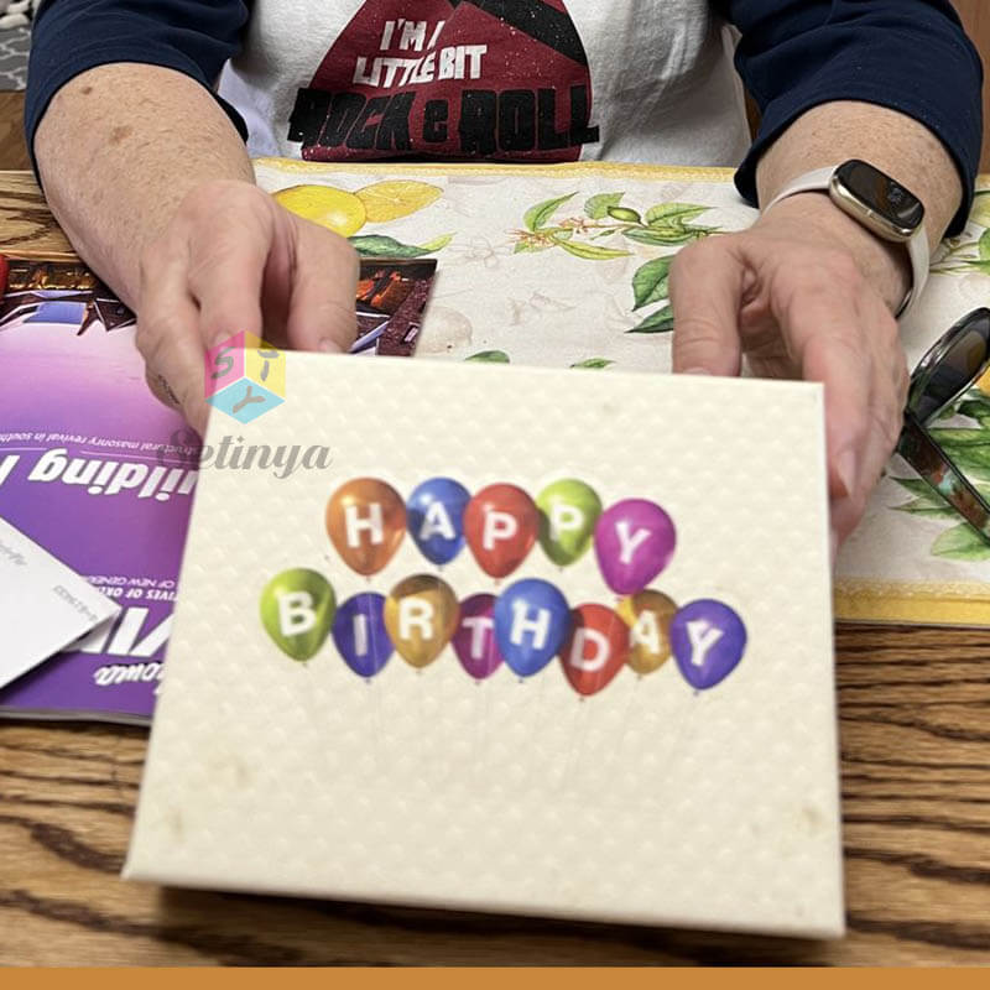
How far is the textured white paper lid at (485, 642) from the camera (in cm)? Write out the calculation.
Endpoints: (164, 651), (834, 651)
Actual size ≈ 23.3 cm
Size in the image = 834 - 164 = 670 px
Focal length ≈ 1110 px
Distance from the camera = focal length × actual size / size in the image = 1110 × 23.3 / 670 = 38.6 cm
